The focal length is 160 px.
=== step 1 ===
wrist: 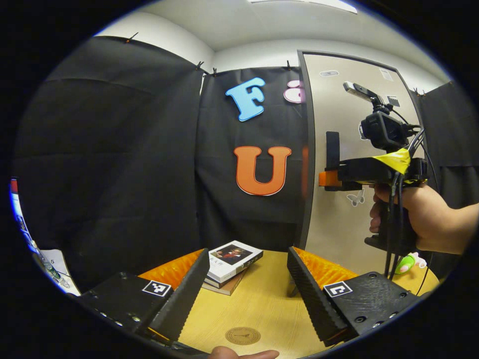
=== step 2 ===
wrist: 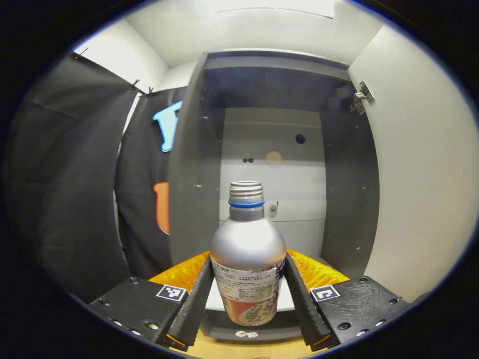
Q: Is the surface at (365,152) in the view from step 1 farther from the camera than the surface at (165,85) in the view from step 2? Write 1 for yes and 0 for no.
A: 0
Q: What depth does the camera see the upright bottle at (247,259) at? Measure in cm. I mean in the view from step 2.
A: 9.0
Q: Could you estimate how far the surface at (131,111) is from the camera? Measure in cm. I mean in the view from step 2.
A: 73.9
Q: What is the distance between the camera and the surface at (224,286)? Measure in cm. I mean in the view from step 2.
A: 9.8
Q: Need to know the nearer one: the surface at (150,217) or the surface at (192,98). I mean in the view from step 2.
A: surface at (192,98)
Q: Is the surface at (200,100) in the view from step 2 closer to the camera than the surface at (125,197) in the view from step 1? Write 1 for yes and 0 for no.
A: 1
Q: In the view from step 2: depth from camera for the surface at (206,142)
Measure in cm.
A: 34.6
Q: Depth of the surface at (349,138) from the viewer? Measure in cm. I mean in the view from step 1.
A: 29.9
